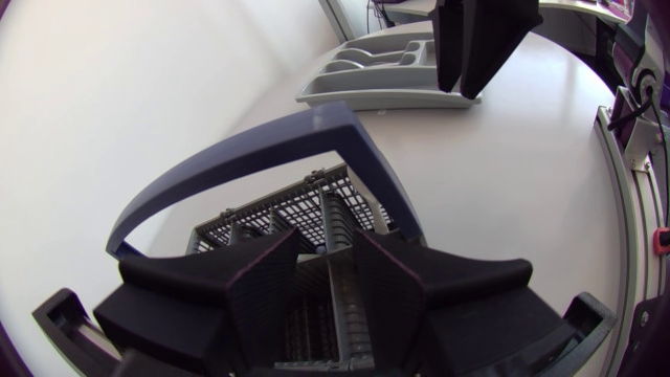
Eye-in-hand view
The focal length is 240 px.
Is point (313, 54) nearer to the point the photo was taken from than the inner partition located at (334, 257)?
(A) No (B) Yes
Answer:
(A)
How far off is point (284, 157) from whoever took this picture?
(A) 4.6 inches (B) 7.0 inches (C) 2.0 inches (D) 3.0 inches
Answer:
(D)
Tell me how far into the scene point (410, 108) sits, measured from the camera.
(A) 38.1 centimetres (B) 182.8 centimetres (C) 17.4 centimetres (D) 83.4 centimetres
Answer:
(A)
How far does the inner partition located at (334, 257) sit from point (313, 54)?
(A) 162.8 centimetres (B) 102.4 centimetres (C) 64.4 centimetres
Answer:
(B)
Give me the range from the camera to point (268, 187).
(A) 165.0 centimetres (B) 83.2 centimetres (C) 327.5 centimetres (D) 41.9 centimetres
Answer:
(D)
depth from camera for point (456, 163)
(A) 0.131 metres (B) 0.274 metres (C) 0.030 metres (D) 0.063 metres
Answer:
(B)
